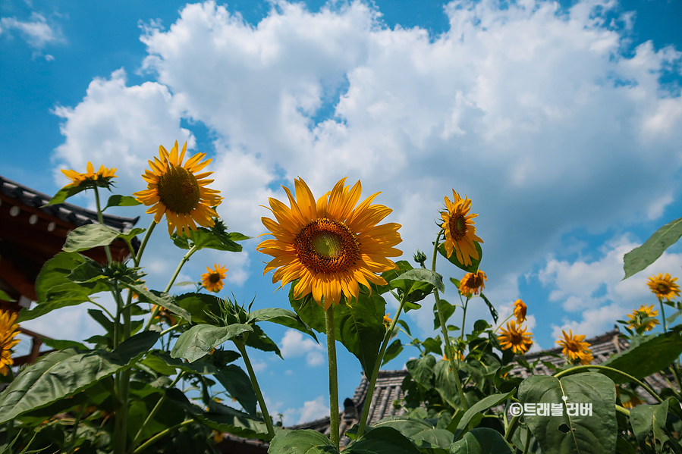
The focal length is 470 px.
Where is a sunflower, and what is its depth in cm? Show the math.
Pixel: (330, 242)
Edge pixels: (260, 243), (397, 243)
Span in the image = 397 - 260 = 137 px
Actual span: about 20.1 cm
Distance = focal length * actual span / span in the image = 470 * 20.1 / 137 = 69.0 cm
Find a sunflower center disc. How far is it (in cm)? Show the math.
Pixel: (326, 246)
Edge pixels: (293, 240), (359, 252)
Span in the image = sqrt((359 - 293)^2 + (252 - 240)^2) = 67 px
Actual span: about 9.8 cm
Distance = focal length * actual span / span in the image = 470 * 9.8 / 67 = 68.7 cm
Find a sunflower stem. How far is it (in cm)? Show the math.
Pixel: (444, 329)
Edge pixels: (438, 232), (464, 409)
Span in the image = sqrt((464 - 438)^2 + (409 - 232)^2) = 179 px
Actual span: about 34.3 cm
Distance = focal length * actual span / span in the image = 470 * 34.3 / 179 = 90.1 cm
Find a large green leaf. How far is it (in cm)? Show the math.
Pixel: (205, 339)
Edge pixels: (171, 352), (248, 325)
Span in the image = sqrt((248 - 171)^2 + (352 - 325)^2) = 82 px
Actual span: about 10.3 cm
Distance = focal length * actual span / span in the image = 470 * 10.3 / 82 = 59.0 cm
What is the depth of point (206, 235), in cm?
110.5
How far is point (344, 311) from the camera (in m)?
0.706
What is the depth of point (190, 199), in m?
1.136
